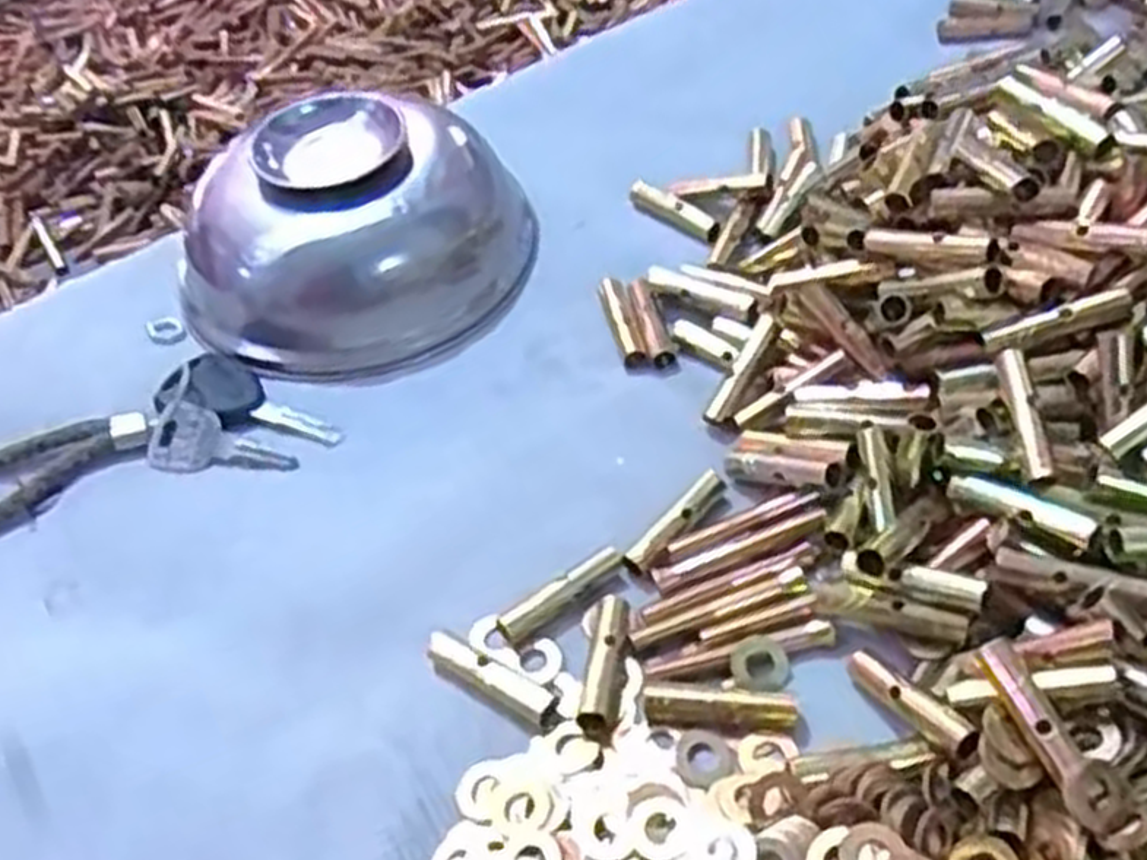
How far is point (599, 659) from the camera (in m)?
0.33
